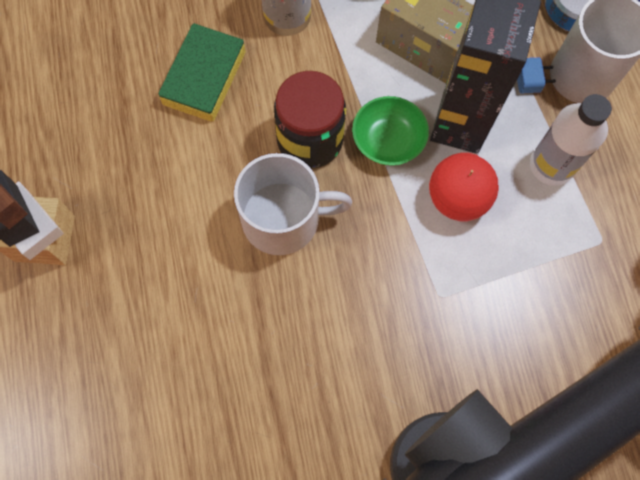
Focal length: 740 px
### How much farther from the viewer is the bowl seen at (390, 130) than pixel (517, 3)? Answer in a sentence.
The distance from the camera to the bowl seen at (390, 130) exceeds that to pixel (517, 3) by 18.4 cm.

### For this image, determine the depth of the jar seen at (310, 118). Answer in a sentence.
The camera is separated from the jar seen at (310, 118) by 78.9 cm.

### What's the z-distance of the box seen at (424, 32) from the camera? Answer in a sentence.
The estimated depth of the box seen at (424, 32) from the camera is 85.1 cm.

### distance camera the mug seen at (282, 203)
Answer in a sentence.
From where the picture was taken, the mug seen at (282, 203) is about 86.2 cm away.

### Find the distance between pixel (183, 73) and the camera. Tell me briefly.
In camera coordinates, pixel (183, 73) has a depth of 88.6 cm.

